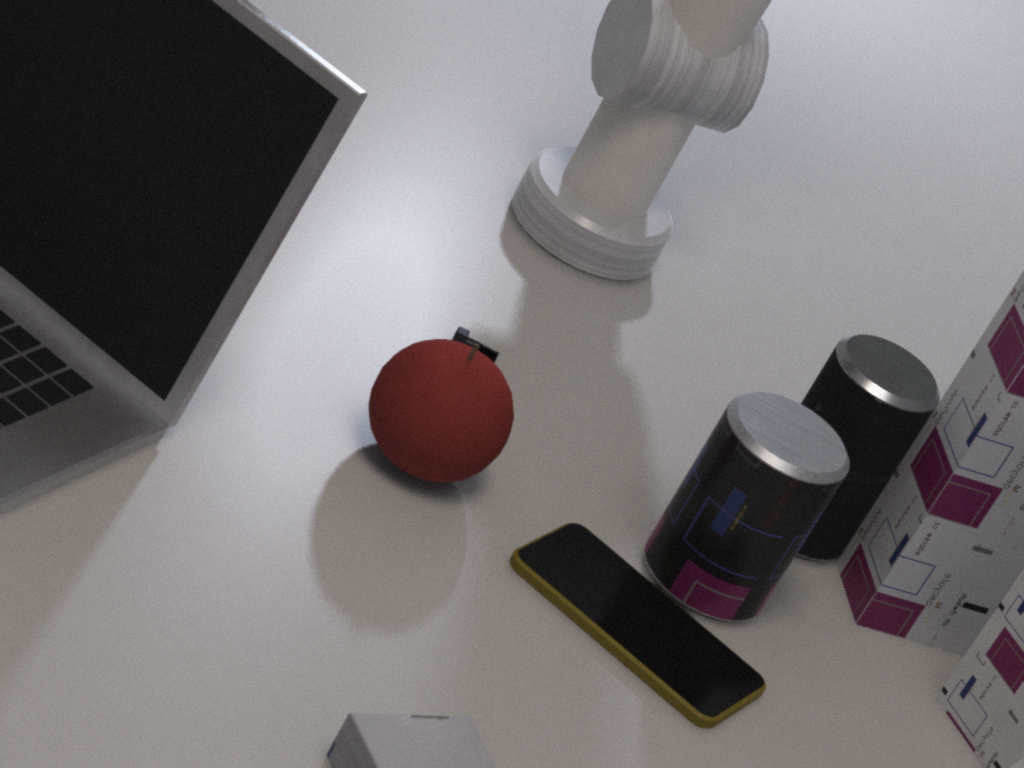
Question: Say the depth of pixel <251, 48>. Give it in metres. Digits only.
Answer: 1.73

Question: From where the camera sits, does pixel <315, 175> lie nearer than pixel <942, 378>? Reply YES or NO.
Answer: YES

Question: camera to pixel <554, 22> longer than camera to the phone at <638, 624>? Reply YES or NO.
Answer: YES

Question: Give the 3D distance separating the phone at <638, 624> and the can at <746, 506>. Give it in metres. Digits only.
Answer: 0.09

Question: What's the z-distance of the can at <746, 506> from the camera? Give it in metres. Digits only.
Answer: 1.84

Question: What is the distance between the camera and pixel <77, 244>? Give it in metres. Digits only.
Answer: 1.79

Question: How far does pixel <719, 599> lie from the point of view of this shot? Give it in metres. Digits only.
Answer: 1.87

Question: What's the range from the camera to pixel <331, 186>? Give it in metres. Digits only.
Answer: 2.08

